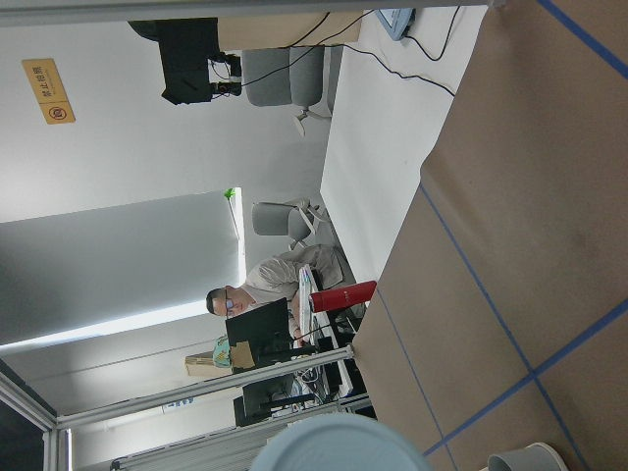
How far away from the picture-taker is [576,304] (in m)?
0.571

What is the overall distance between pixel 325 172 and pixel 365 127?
47.2 centimetres

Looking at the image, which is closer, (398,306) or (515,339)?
(515,339)

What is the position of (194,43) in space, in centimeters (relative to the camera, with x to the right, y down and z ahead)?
(-31.4, -49.6, 118.2)

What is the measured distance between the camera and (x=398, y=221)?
1.243m

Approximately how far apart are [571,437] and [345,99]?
44.40 inches

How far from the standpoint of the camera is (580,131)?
1.707ft

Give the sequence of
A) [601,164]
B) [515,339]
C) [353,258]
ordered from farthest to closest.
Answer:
[353,258]
[515,339]
[601,164]

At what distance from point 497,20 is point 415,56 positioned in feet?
1.403

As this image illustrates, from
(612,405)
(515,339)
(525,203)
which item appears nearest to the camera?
(612,405)

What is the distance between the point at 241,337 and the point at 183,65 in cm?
141.9

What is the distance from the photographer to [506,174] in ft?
2.137

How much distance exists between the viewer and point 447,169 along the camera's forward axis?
0.791 meters

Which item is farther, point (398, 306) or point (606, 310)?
point (398, 306)

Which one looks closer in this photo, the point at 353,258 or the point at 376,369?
the point at 376,369

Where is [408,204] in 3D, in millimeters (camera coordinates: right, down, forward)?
(242, -76, 1177)

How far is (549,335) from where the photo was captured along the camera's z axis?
625mm

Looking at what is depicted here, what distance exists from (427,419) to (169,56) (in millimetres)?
1110

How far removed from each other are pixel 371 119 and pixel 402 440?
1.229 metres

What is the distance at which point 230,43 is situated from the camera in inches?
47.18

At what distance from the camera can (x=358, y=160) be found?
4.747ft

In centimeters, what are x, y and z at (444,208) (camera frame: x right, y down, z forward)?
(23.4, -4.6, 82.5)

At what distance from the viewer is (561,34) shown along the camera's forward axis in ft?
1.706
